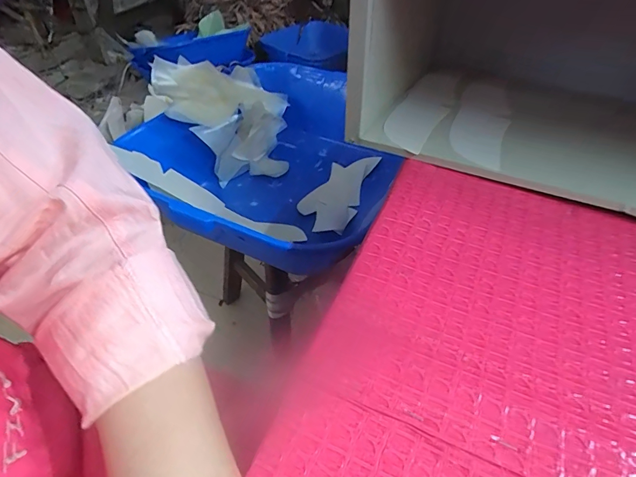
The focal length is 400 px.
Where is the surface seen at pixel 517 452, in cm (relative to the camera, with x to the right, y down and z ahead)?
(11.8, 12.7, 23.5)

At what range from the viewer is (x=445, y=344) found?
0.286 meters

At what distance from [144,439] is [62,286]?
0.292ft

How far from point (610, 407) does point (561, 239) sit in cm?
16.7

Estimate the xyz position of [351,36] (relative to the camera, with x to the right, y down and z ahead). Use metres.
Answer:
(0.036, -0.218, 0.430)

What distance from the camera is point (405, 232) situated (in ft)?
1.231

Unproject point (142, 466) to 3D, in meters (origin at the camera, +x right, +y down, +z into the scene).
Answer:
(-0.075, 0.097, 0.169)

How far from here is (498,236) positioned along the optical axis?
37.7cm

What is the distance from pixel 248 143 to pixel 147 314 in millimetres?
856

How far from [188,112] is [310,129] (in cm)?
38.0

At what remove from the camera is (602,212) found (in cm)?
39.9

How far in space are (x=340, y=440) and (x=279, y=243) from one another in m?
0.351

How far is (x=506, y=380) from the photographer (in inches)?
10.52

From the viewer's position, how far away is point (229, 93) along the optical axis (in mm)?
969

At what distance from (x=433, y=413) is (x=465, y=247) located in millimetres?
165

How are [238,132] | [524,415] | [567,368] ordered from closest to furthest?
1. [524,415]
2. [567,368]
3. [238,132]

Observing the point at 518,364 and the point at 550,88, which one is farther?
the point at 550,88

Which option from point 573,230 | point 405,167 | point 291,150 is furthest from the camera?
point 291,150

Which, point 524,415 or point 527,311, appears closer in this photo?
point 524,415

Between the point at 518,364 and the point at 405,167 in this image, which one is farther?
the point at 405,167

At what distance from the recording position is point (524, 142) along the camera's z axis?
68.7 centimetres

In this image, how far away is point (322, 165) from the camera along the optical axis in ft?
3.450

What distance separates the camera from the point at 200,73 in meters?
0.964
